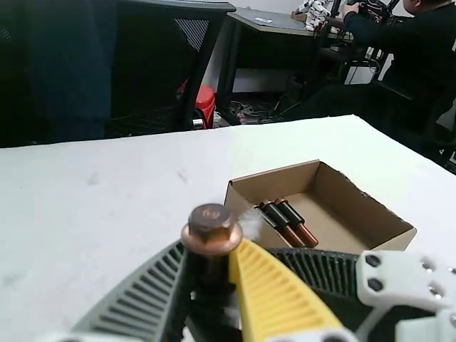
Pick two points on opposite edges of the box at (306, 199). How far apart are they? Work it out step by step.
Real size ≈ 18.5 cm
Opposite edges: (249, 176), (409, 242)
Apparent size = sqrt((409 - 249)^2 + (242 - 176)^2) = 173 px
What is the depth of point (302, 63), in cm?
248.6
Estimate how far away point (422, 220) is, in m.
0.443
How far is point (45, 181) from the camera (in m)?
0.380
